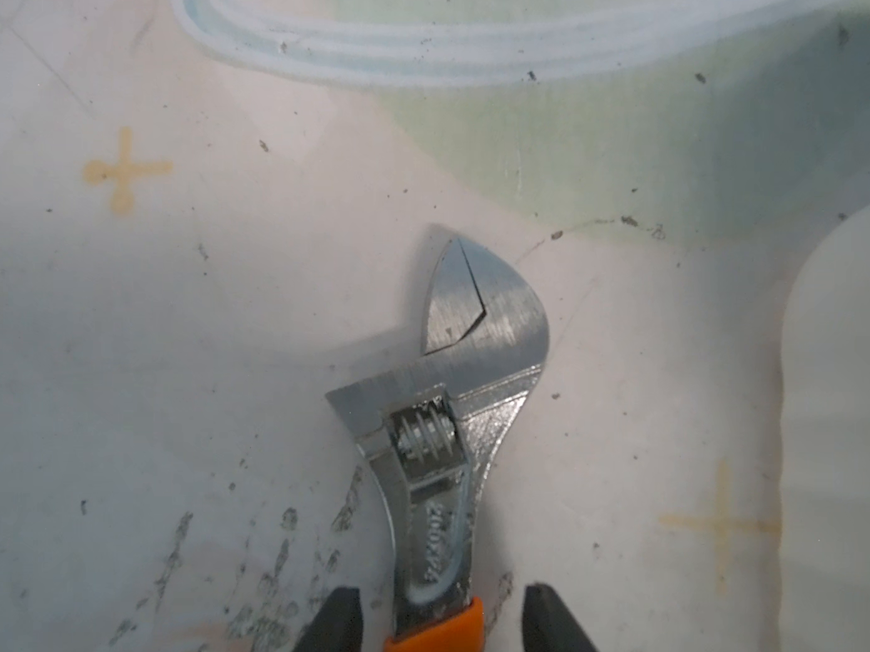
Can you tell how far the small wrench is from the camera?
Roughly 10.0 centimetres.
What's the lateral misalignment of the small wrench relative to the jaws?
Left 0.3 centimetres.
In the wrist-mounted camera's picture, how far above or below the tool's aim does the small wrench appear?
Up 3.0 centimetres.
